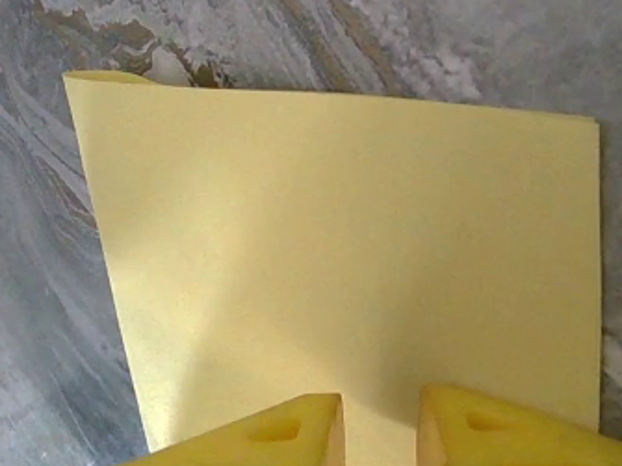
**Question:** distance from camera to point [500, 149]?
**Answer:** ~0.073m

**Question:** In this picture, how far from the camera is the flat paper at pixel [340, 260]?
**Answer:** ~0.096m

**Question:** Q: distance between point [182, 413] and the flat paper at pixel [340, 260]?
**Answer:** ~0.064m

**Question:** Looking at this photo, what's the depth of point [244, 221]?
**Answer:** ~0.109m

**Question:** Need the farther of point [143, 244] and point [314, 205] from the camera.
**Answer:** Point [143, 244]

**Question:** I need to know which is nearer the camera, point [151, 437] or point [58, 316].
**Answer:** Point [151, 437]

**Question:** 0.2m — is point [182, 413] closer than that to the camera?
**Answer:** Yes

